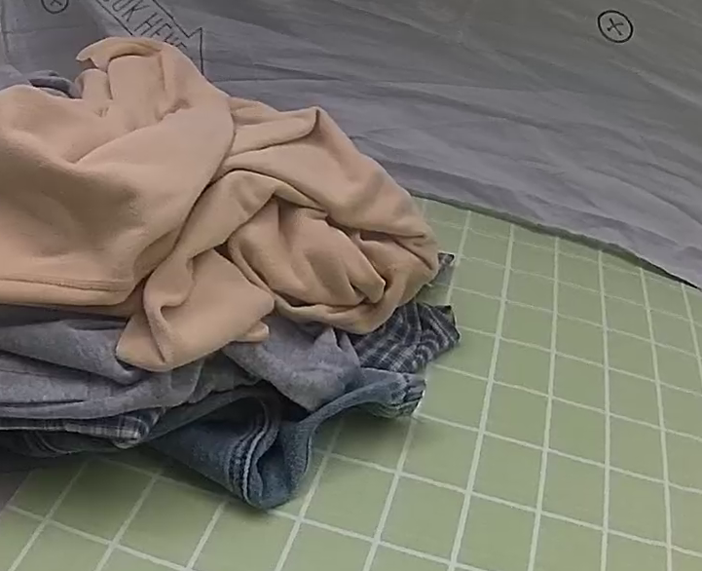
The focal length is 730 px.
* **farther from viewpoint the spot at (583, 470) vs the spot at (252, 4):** the spot at (252, 4)
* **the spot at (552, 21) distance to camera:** 558 mm
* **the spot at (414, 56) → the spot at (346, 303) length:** 308 mm
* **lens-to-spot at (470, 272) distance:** 540 mm
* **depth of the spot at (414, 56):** 609 mm
